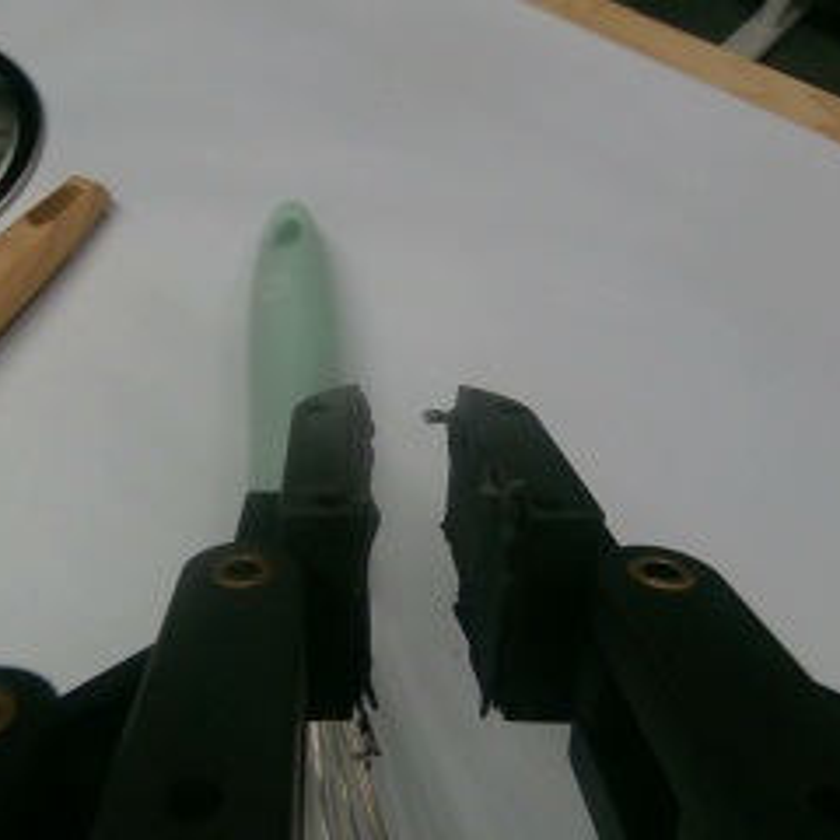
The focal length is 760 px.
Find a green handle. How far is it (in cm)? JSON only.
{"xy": [288, 330], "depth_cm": 22.0}
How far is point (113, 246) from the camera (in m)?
0.251
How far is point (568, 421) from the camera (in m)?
0.223
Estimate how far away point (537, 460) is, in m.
0.086
